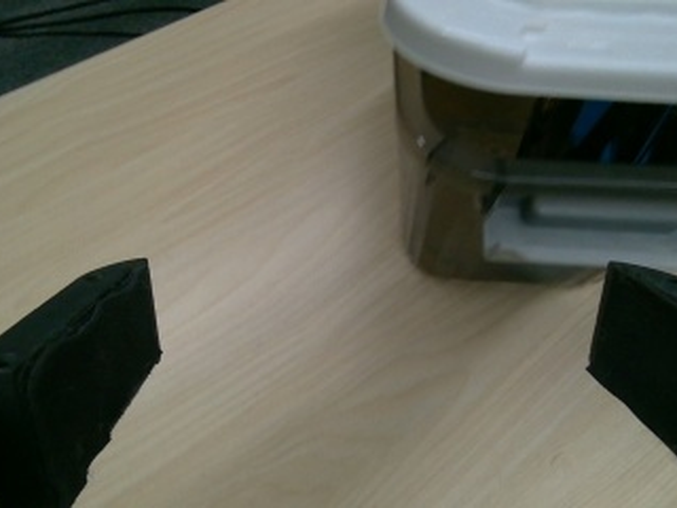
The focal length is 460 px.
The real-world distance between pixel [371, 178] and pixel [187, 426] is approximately 18.9 cm.
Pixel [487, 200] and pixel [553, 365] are 13.8 cm apart.
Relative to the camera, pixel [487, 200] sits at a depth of 16.7 cm.
